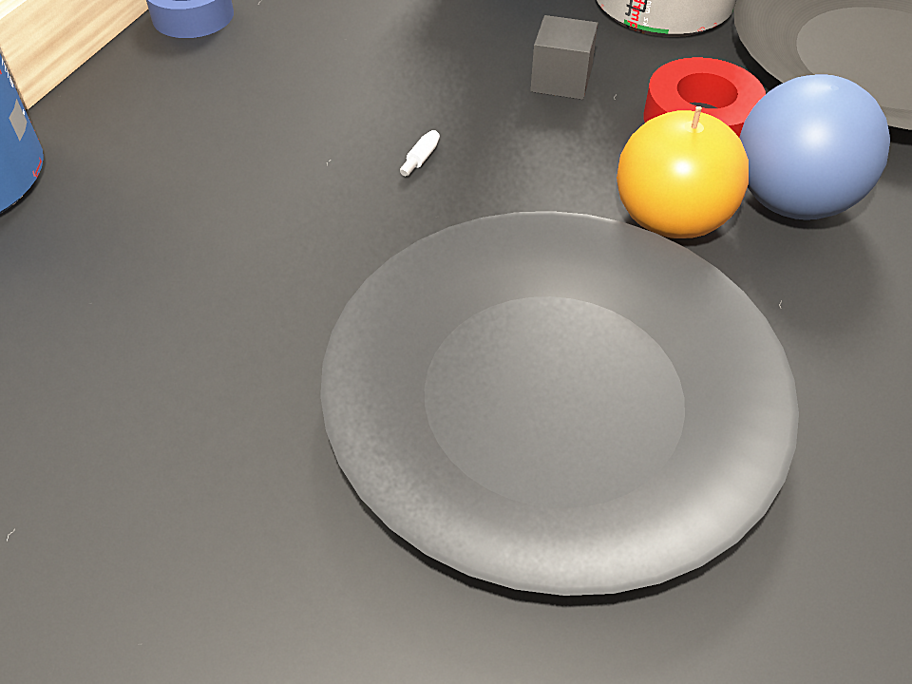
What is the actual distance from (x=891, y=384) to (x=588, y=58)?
0.23 metres

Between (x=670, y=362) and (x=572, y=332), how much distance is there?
4.3 cm

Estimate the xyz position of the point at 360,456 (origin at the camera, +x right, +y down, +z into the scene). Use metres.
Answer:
(-0.036, 0.043, 0.336)

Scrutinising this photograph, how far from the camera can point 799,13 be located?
1.795 feet

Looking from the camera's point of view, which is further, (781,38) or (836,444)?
(781,38)

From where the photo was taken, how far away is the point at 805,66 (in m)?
0.52

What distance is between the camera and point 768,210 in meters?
0.45

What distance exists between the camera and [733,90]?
482 mm

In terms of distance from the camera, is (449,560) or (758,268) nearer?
(449,560)

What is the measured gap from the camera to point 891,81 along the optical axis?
50.8 cm

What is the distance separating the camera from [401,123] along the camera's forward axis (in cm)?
49.0

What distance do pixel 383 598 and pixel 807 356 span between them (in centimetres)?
20.8

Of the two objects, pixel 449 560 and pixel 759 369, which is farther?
pixel 759 369

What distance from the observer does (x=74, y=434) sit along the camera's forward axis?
1.186ft

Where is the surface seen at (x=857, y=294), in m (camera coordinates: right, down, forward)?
(0.183, -0.022, 0.410)

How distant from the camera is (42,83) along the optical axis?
1.638 ft

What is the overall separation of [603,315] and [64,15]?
34.5 centimetres
